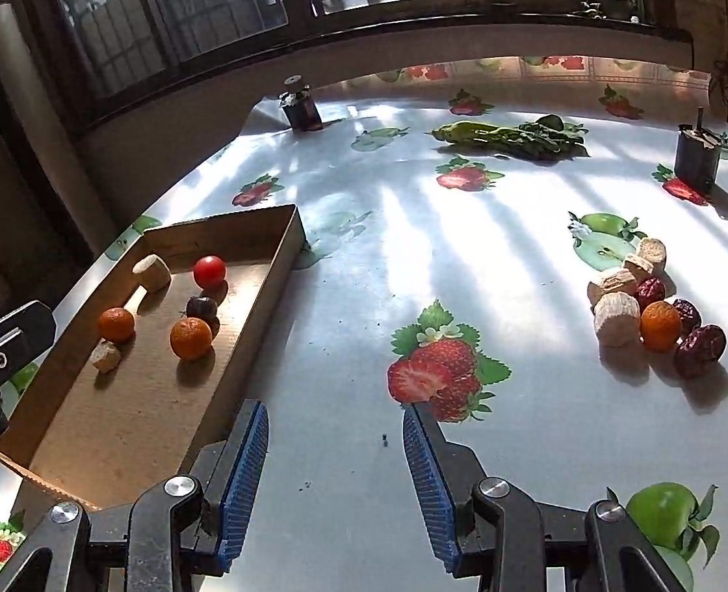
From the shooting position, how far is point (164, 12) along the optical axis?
1.247 metres

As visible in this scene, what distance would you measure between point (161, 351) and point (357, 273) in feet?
0.572

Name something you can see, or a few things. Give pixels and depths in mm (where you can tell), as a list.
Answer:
- small dark pot (697, 160)
- tray (274, 274): 298 mm
- dark jar (300, 108): 641 mm

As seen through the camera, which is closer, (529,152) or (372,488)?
(372,488)

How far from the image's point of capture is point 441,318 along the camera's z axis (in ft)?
0.878

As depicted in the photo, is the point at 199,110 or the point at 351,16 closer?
the point at 351,16

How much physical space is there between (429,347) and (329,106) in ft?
1.977

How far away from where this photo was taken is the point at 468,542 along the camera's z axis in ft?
0.217

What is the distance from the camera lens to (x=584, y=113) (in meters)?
0.510

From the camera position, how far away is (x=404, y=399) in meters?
0.227

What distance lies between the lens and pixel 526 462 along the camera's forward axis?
18.1cm

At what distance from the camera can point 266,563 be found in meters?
0.164

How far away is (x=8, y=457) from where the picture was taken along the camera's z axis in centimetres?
20.8

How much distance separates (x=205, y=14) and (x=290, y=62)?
21.88 inches

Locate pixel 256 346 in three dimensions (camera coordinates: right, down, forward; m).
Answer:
(-0.075, 0.035, 0.271)

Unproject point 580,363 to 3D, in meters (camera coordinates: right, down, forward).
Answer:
(0.133, 0.040, 0.216)

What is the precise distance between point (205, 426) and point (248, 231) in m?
0.225

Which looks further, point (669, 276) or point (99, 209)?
point (99, 209)
